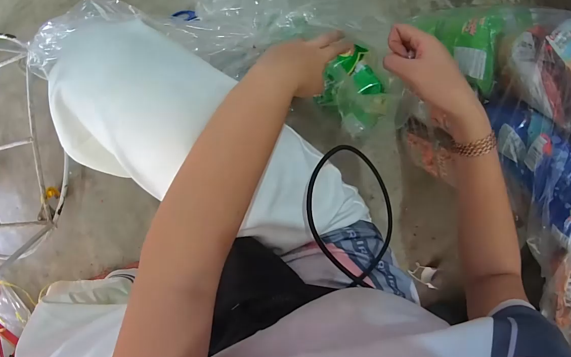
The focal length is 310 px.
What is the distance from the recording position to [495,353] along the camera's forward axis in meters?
0.12

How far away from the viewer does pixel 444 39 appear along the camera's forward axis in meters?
0.48

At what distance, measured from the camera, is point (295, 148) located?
0.36 m

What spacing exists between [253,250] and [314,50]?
0.815 ft

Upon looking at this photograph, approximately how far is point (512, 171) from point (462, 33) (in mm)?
250

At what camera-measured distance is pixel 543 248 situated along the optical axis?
33.0cm

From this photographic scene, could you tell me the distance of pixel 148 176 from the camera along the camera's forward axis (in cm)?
31.1

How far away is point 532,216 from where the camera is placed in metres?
0.33

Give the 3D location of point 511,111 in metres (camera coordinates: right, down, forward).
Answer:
(0.337, -0.110, 0.368)

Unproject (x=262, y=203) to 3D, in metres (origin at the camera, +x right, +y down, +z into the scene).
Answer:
(-0.024, 0.026, 0.325)

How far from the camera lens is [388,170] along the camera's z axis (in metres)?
0.79

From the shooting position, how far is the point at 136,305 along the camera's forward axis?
18.0 centimetres

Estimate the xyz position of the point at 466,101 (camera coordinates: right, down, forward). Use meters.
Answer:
(0.184, -0.082, 0.273)

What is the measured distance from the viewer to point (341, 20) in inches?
15.43
